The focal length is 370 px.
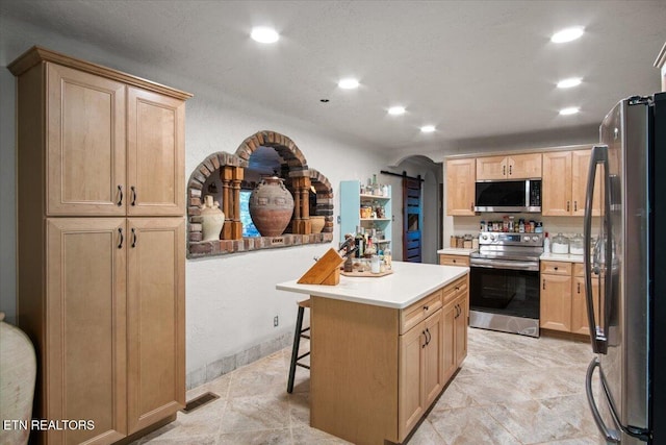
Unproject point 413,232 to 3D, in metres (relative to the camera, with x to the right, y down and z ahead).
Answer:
(1.57, 0.20, 7.25)

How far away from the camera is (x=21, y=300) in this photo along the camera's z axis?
78.8 inches

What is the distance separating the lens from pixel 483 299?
14.9ft

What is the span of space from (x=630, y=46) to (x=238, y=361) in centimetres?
371

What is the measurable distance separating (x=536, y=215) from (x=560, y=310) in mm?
1298

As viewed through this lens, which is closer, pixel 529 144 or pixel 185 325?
pixel 185 325

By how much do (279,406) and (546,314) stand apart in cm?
321

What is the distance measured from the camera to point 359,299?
212 centimetres

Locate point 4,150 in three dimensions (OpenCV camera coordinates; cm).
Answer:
(-176, -38, 199)

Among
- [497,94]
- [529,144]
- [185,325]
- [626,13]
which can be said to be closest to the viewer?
[626,13]

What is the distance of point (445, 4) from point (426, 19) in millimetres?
153

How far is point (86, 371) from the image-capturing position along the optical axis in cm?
198

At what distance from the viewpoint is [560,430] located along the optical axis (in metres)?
2.40

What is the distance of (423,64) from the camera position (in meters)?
2.60

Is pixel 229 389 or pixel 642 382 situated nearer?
pixel 642 382

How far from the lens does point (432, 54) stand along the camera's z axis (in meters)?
2.44

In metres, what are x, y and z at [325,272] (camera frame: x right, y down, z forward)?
(-0.05, 0.33, 2.45)

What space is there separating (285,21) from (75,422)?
94.6 inches

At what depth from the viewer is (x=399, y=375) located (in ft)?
6.73

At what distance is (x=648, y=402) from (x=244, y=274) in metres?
2.89

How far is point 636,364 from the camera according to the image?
119 cm

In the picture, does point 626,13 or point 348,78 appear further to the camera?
point 348,78

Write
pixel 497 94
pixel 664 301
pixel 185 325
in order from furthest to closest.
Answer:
pixel 497 94
pixel 185 325
pixel 664 301
